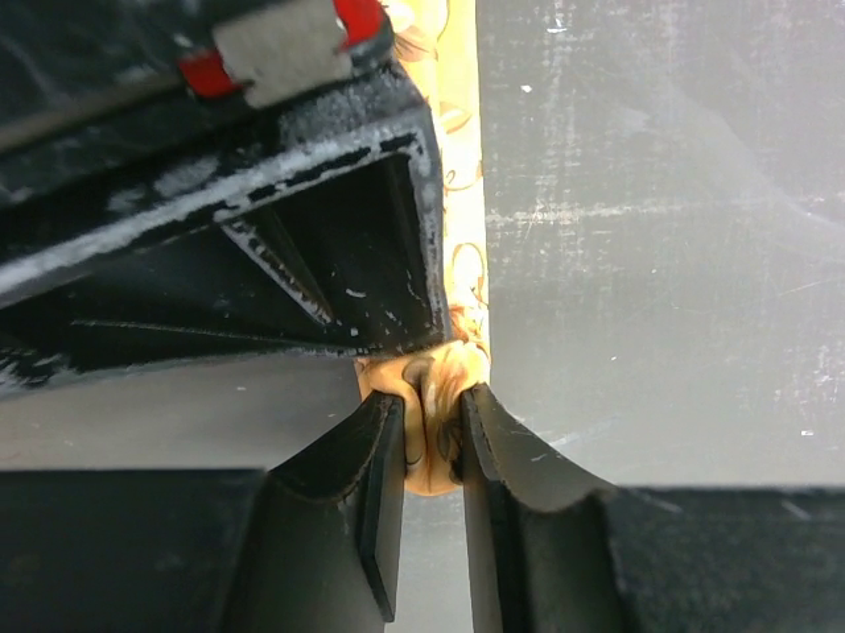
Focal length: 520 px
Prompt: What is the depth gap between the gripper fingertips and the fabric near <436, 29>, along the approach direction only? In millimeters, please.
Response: Roughly 56 mm.

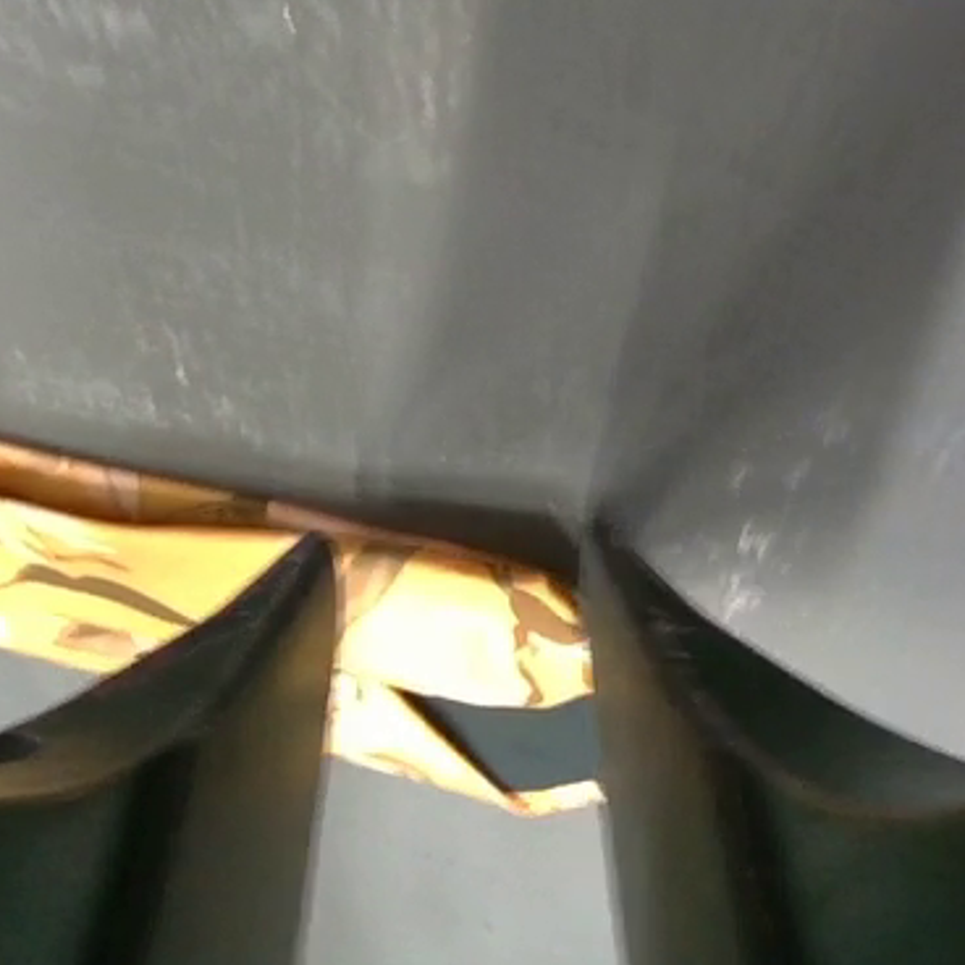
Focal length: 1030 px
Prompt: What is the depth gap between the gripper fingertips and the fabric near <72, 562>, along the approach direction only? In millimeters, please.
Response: Roughly 14 mm.

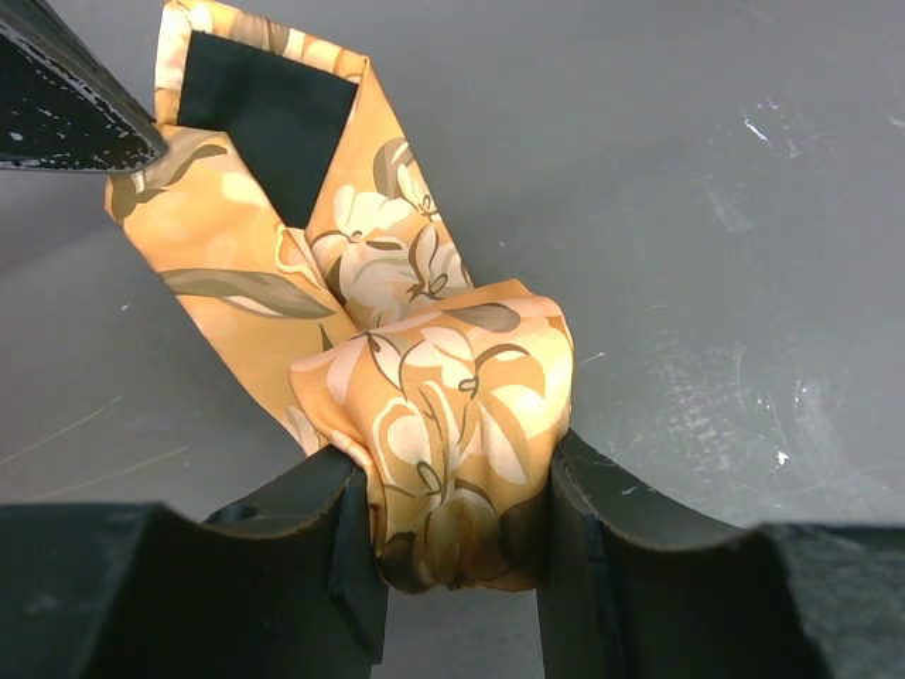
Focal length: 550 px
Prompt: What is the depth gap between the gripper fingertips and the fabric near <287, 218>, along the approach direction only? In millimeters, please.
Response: Roughly 42 mm.

